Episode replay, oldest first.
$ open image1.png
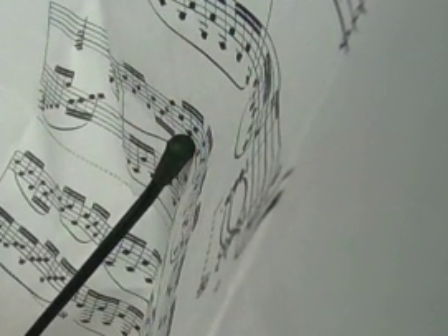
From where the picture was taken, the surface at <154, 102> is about 14.0cm away.
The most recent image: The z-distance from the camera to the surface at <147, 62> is 13.7cm.
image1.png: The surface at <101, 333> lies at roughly 16.8cm from the camera.
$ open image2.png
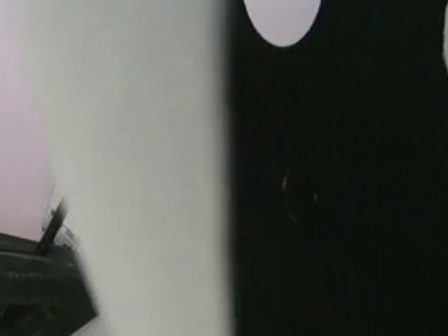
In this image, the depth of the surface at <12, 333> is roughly 16.0cm.
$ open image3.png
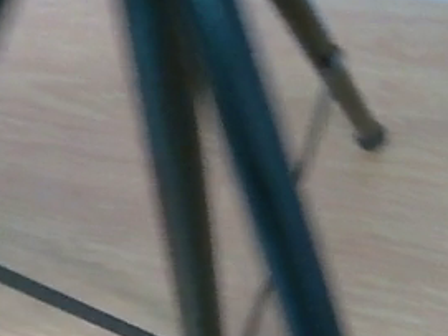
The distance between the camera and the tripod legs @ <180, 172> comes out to 19.9cm.
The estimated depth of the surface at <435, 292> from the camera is 35.8cm.
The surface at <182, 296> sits 24.7cm from the camera.
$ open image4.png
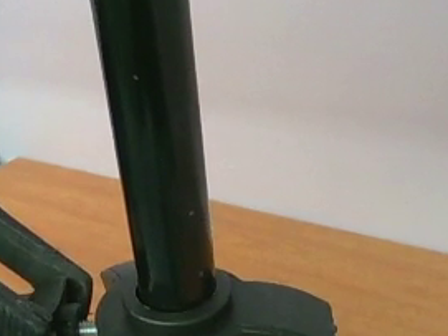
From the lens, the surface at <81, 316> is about 16.2cm away.
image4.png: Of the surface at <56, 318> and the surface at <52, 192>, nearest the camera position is the surface at <56, 318>.
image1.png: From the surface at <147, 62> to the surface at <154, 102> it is 0.9cm.
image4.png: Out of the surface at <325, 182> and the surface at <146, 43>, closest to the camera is the surface at <146, 43>.
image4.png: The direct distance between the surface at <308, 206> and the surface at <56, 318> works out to 56.7cm.
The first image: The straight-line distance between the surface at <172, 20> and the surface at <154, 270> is 6.0cm.
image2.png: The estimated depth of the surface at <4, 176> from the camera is 68.7cm.
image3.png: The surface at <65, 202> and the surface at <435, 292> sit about 23.0cm from each other.
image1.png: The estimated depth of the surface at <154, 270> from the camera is 15.4cm.
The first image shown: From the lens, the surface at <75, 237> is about 17.1cm away.
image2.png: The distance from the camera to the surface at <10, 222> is 71.2cm.
